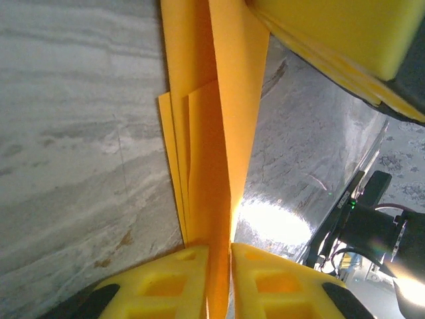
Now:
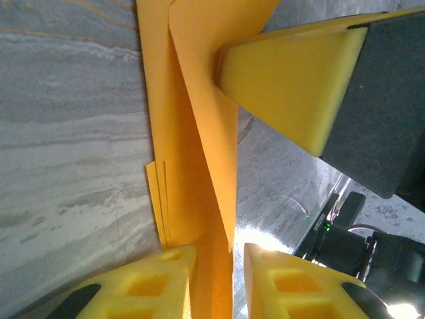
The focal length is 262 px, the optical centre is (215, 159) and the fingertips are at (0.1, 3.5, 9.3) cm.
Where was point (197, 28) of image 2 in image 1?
out of view
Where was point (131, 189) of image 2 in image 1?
[140, 126]
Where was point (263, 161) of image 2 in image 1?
[293, 120]
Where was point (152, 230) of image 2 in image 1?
[167, 185]
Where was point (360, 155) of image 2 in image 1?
out of view
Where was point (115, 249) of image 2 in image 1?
[121, 203]
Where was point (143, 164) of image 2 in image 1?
[154, 94]
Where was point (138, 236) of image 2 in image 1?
[150, 189]
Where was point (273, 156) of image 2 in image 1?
[304, 116]
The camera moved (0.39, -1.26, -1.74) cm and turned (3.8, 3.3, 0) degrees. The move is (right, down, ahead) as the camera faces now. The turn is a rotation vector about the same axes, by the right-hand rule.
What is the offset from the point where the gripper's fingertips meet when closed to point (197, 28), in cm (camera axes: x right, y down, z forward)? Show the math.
Same point in image 1: out of view, so can't triangulate
Estimated depth ≈ 7.8 cm
Right of the camera = (x - centre x) · depth / focal length = (197 - 215) · 7.8 / 262 = -0.5 cm
Down from the camera = (y - centre y) · depth / focal length = (28 - 159) · 7.8 / 262 = -3.9 cm
Offset = (right, down, depth) - fingertips = (-0.5, -3.9, 7.8) - (0.1, 3.5, 9.3) = (-0.6, -7.4, -1.5) cm
Between the fingers? no
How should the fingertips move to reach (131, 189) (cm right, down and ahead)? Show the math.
Same point in image 1: (140, 126)
Lens distortion: small
Corrected for the turn = (140, 126) rotated by (-3.8, -3.3, 0) degrees = (124, 143)
Parallax in y = 143 - 189 = -46 px
Pixels from centre = 143 - 159 = -16 px
Depth = (focal length · move down - pixels from centre · move ahead) / parallax = (262 · (-1.26) - (-16) · (-1.74)) / (-46) = (-330.12 - 27.84) / (-46) = -357.96 / (-46) = 7.8 cm
Right of the camera = (x - centre x) · depth / focal length = (131 - 215) · 7.8 / 262 = -2.5 cm
Down from the camera = (y - centre y) · depth / focal length = (189 - 159) · 7.8 / 262 = 0.9 cm
Offset = (right, down, depth) - fingertips = (-2.5, 0.9, 7.8) - (0.1, 3.5, 9.3) = (-2.6, -2.6, -1.5) cm
Between the fingers? no
